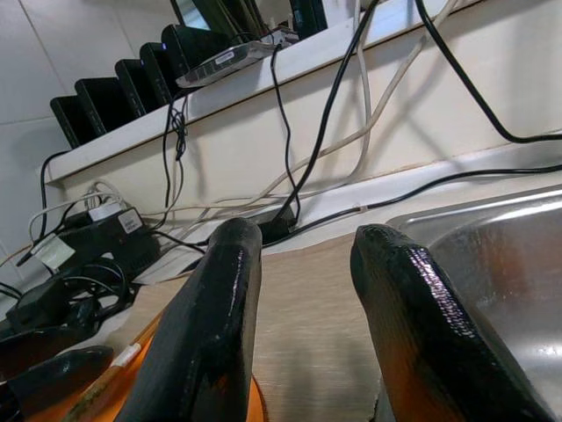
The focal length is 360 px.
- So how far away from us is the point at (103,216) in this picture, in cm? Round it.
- 61 cm.
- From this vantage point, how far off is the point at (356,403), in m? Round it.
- 0.20 m.
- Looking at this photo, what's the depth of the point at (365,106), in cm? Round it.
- 42 cm.
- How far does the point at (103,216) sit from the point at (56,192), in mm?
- 224 mm.
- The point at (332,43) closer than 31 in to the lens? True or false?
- True.
